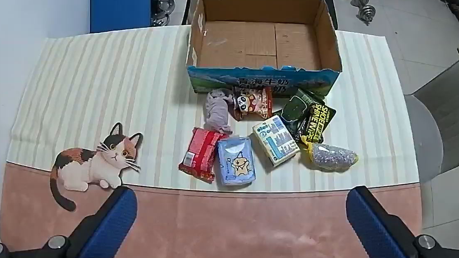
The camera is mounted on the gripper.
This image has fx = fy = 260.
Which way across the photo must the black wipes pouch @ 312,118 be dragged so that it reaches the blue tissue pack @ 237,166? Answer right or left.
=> left
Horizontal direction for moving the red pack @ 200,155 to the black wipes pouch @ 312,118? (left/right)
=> right
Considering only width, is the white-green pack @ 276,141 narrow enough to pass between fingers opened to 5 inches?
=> Yep.
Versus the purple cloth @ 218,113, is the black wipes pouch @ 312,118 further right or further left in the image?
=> right
